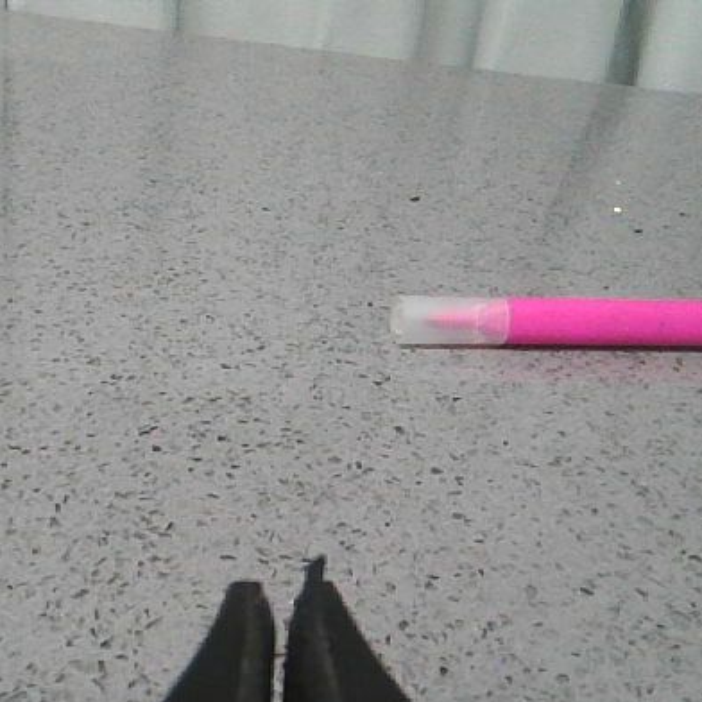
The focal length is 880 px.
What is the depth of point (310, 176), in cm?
39.6
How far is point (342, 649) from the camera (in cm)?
9.3
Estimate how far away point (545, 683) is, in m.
0.177
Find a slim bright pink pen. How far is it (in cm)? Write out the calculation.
Pixel: (425, 321)
Edges: (581, 345), (582, 298)
Size in the image = sqrt((582 - 581)^2 + (345 - 298)^2) = 47 px
Real size ≈ 1.5 cm
Depth = focal length * real size / size in the image = 880 * 1.5 / 47 = 28.1 cm
